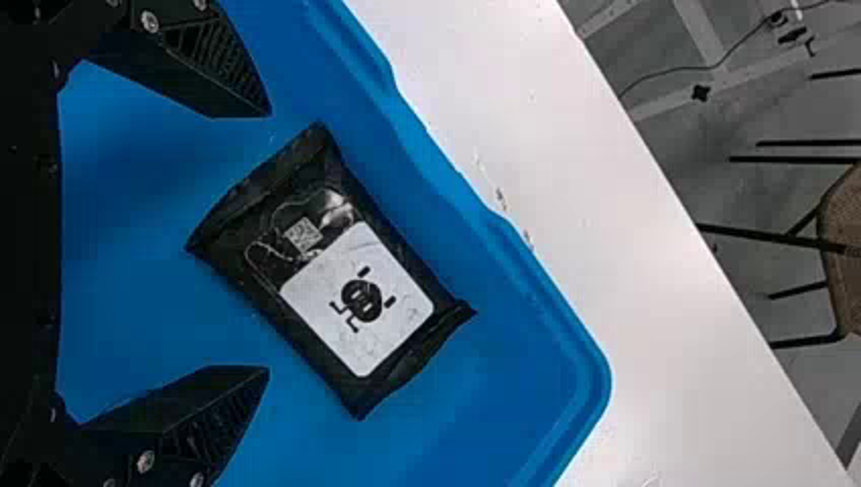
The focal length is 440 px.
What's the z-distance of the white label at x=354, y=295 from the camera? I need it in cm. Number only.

23.2

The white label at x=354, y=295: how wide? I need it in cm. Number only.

5.5

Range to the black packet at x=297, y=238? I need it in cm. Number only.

22.1

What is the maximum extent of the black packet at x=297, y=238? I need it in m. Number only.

0.138

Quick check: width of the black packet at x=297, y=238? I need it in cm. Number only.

8.1

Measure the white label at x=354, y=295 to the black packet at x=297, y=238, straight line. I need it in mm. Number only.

42

